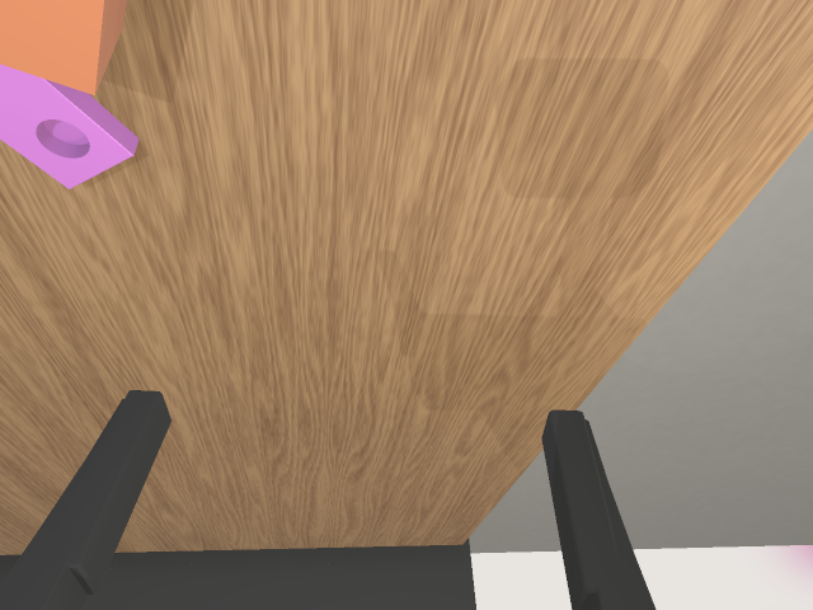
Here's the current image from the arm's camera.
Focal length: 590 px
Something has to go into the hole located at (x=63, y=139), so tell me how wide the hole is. Roughly 2.2 cm.
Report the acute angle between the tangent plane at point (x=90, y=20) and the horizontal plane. Roughly 0 deg.
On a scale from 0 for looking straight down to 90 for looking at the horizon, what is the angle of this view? Roughly 55 deg.
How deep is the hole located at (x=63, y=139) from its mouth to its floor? Roughly 1.0 cm.
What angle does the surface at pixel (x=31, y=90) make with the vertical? Roughly 90 deg.
